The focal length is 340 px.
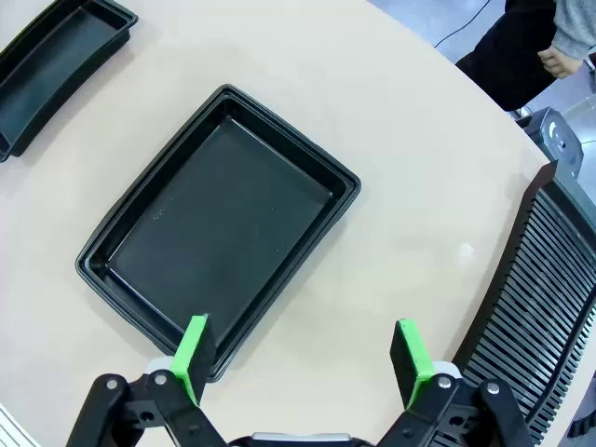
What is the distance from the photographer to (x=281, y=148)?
0.27 meters

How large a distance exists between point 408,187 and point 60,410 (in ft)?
1.25

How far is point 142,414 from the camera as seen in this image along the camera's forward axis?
86mm

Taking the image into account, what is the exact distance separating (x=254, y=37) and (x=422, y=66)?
0.18 metres

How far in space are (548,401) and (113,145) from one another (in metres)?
0.52

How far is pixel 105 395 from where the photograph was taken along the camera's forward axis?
79mm

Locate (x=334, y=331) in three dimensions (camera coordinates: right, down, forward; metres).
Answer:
(0.030, 0.081, 0.262)

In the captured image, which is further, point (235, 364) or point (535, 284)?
point (535, 284)

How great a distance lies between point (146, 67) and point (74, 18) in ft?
0.48

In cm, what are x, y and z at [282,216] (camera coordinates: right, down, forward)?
(-1.2, -1.3, 26.7)

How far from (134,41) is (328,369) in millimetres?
365

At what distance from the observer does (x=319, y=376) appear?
0.836ft

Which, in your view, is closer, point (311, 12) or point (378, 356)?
point (378, 356)

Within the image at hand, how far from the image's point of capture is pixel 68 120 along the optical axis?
9.92 inches

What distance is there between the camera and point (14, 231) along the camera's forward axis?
8.99 inches

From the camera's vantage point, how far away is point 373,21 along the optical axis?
32.0cm

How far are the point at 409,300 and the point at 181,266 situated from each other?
0.635ft

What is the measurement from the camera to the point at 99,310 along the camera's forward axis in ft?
0.77

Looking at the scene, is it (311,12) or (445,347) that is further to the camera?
(311,12)

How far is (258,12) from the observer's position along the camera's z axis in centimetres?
29.9

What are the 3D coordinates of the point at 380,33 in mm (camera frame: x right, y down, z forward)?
(92, -224, 319)
